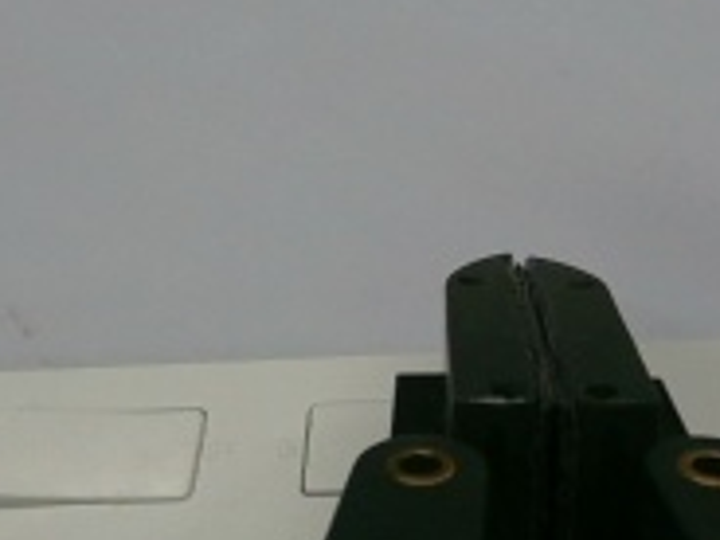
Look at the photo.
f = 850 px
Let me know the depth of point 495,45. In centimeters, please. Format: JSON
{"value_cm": 21.1}
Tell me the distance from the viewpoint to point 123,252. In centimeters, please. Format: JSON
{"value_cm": 18.0}
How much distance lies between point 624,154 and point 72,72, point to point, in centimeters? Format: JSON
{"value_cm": 14.1}
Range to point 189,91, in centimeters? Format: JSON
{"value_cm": 21.4}
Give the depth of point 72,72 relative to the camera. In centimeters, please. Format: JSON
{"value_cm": 22.6}
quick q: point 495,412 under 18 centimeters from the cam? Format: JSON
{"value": true}
